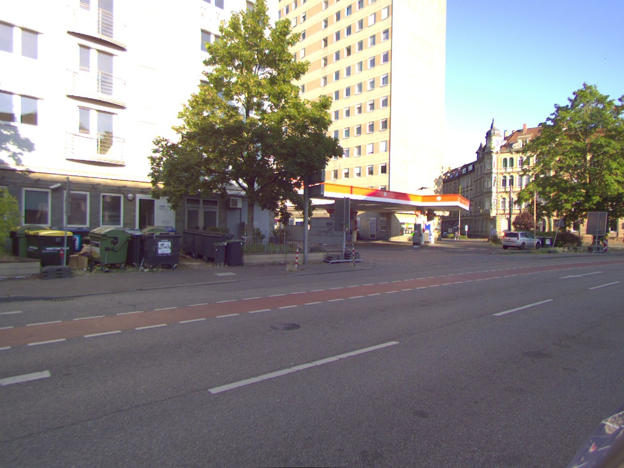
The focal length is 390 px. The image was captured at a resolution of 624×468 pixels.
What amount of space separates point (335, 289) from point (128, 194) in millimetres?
13395

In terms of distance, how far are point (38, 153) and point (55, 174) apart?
3.39 feet

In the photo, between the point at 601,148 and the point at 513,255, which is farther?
the point at 601,148

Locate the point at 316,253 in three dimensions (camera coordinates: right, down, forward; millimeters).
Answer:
(190, 907, 18628)

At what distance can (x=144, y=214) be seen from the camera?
22603 mm

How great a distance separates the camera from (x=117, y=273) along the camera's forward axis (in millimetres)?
12712

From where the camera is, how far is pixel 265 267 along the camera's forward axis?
15520 mm

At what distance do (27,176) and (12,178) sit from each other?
52 cm

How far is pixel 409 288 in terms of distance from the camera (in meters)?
10.5

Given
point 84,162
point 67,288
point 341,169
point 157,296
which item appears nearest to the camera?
point 157,296

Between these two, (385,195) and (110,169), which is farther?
(385,195)

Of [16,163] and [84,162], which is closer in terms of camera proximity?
[16,163]

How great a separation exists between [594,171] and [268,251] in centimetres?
4015

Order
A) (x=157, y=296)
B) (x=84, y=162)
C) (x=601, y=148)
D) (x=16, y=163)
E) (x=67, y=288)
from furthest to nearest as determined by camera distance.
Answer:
(x=601, y=148) → (x=84, y=162) → (x=16, y=163) → (x=67, y=288) → (x=157, y=296)

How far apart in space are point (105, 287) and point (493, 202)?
7965 cm

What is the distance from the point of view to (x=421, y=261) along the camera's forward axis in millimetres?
20165

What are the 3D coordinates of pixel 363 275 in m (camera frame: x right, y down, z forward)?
(1.82, 1.44, 13.84)

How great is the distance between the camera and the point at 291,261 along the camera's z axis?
17569 millimetres

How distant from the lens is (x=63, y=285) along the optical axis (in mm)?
10585

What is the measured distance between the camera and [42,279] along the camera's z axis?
1127 cm

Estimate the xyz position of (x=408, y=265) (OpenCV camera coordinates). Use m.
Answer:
(4.52, 1.43, 18.40)

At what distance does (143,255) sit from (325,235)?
9.99 meters

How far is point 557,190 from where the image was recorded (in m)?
47.9
